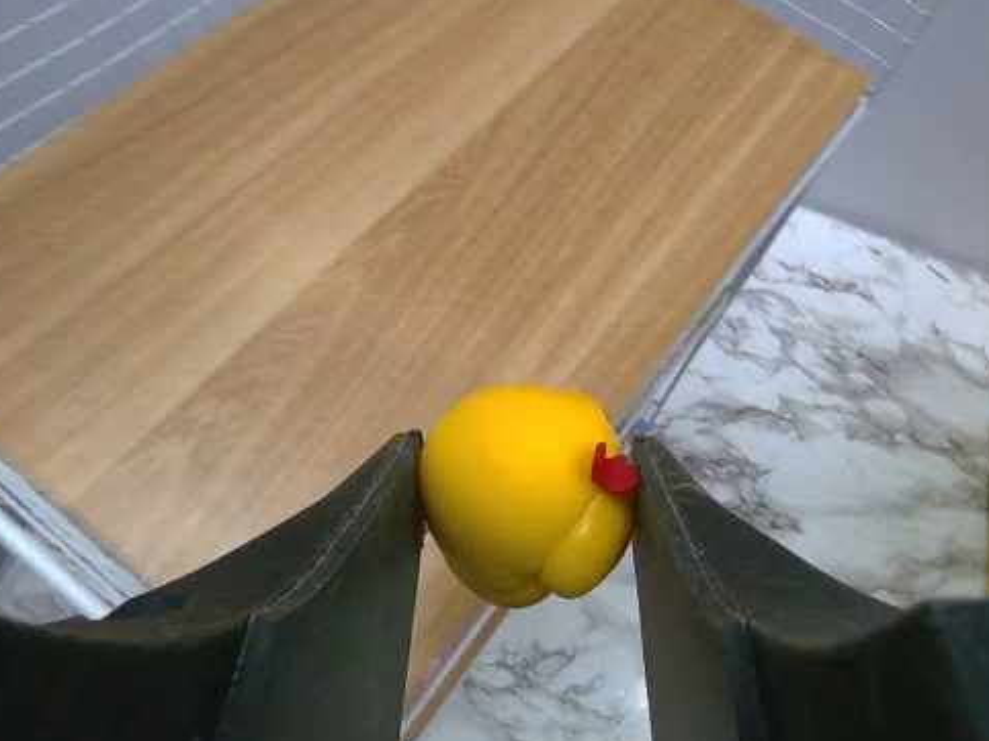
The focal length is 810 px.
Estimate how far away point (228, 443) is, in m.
0.21
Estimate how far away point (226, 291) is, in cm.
22.9
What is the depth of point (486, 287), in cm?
24.1
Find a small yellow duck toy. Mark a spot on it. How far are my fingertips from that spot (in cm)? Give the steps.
Where the fingertips would meet: at (530, 454), depth ≈ 14.9 cm
Small yellow duck toy: at (529, 486), depth ≈ 13.0 cm
Forward = object depth - fingertip depth = 13.0 - 14.9 = -1.9 cm
Right of the fingertips ≈ 0.1 cm
Down from the fingertips ≈ 0.3 cm
Distance = √(forward² + right² + down²) = √((-1.9)² + 0.1² + 0.3²) = 1.9 cm
